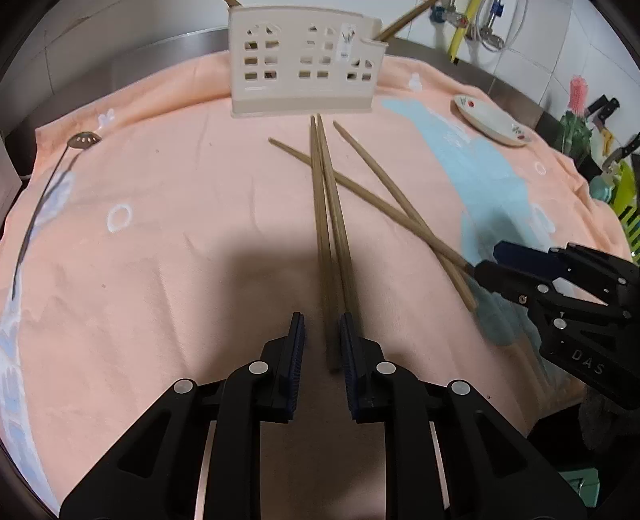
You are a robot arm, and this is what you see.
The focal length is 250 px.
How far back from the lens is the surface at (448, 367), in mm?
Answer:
~121 millimeters
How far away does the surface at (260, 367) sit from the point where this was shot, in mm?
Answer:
~75 millimeters
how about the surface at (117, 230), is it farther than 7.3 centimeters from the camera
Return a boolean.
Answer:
true
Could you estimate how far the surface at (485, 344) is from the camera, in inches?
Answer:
~5.1 inches
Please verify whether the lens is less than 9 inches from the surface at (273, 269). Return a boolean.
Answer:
true
